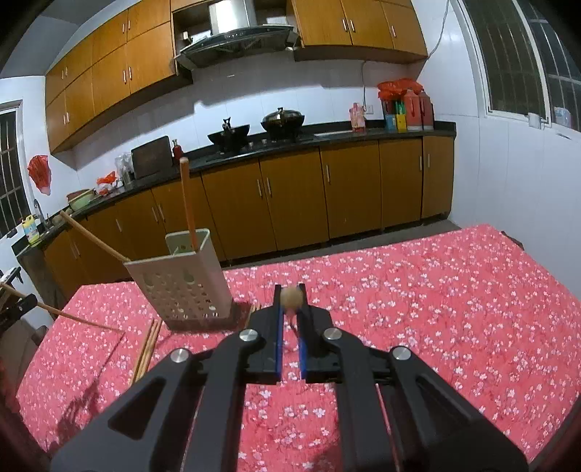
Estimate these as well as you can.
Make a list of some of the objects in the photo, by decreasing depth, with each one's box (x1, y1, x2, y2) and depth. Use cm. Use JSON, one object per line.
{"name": "red plastic bottle", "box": [172, 139, 183, 163], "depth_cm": 164.2}
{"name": "black cutting board", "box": [131, 136, 172, 179], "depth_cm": 162.7}
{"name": "red plastic bag", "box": [95, 171, 116, 196], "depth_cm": 156.3}
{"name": "red plastic bag", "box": [377, 78, 423, 101], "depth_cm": 148.7}
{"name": "pink bottle", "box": [419, 90, 434, 130], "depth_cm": 140.4}
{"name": "black wok", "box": [261, 107, 305, 141], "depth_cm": 140.0}
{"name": "black wok", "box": [208, 125, 250, 152], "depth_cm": 138.6}
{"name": "pink bottle", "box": [402, 89, 423, 131], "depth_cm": 134.0}

